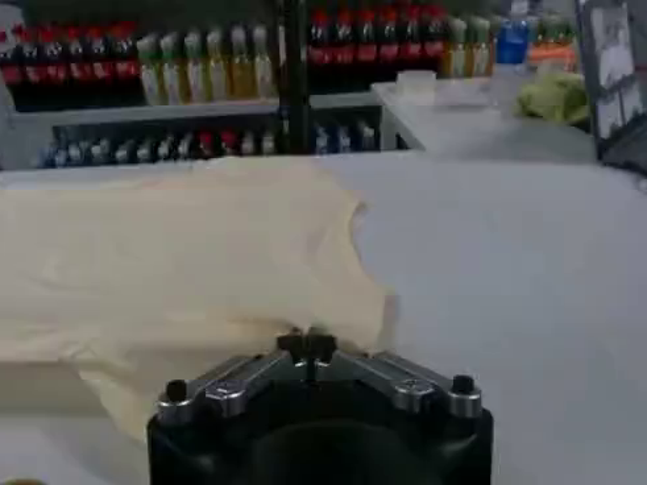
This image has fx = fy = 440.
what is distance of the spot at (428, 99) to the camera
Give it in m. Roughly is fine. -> 1.10 m
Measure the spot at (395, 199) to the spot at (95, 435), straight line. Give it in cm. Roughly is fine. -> 44 cm
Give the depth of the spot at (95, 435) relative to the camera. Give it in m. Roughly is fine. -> 0.28 m
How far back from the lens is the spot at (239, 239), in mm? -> 499 mm
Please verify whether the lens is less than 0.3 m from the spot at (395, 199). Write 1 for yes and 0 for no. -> 0
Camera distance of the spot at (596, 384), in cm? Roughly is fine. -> 32 cm
